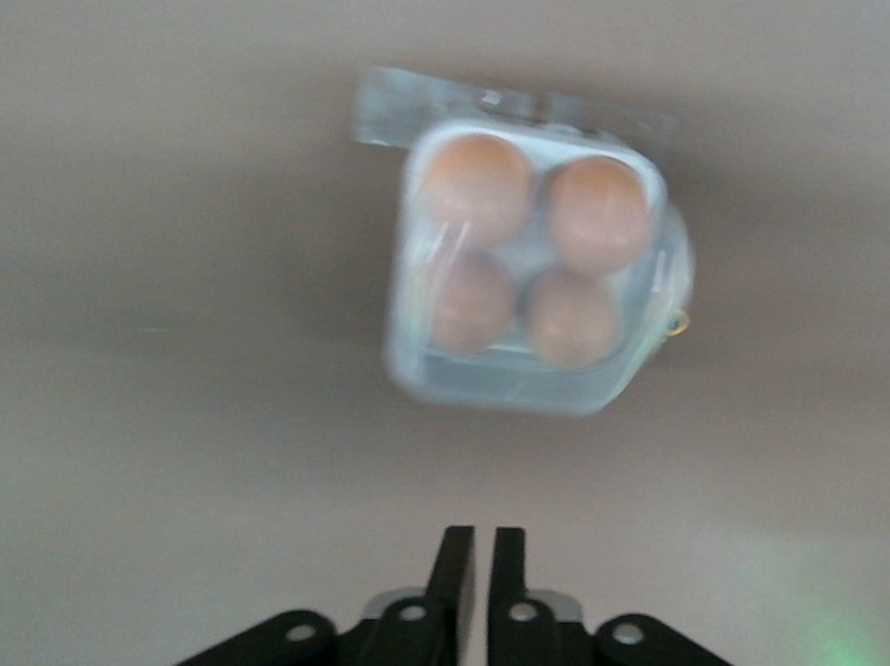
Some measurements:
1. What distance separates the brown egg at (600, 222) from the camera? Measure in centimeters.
23.7
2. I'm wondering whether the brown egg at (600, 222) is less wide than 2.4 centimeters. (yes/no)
no
